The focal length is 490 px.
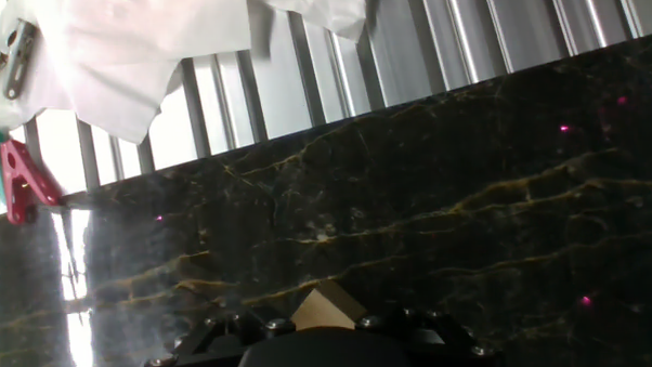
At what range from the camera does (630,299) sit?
28.0cm

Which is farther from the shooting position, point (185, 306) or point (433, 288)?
point (185, 306)

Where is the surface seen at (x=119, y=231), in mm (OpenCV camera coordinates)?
(-137, 32, 330)

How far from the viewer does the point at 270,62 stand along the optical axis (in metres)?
0.33

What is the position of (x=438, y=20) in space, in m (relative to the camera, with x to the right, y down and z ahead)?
(0.073, -0.106, 0.315)

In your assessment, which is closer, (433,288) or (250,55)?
(433,288)

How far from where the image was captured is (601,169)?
289 mm

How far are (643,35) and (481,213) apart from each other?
14.8 centimetres

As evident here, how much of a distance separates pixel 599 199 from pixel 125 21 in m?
0.33

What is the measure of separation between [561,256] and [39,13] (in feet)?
1.26

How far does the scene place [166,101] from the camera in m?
0.34

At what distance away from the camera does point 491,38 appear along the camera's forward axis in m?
0.31

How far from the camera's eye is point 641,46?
0.29m

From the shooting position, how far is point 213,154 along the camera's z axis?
0.33 m

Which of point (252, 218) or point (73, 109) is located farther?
point (73, 109)

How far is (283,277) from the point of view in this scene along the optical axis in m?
0.31

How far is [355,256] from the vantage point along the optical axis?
305 millimetres

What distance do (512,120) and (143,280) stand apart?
0.26 metres

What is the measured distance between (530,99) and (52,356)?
1.142ft

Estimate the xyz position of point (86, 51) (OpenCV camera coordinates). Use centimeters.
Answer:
(-16.5, -9.1, 33.9)

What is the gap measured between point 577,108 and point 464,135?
0.226 ft
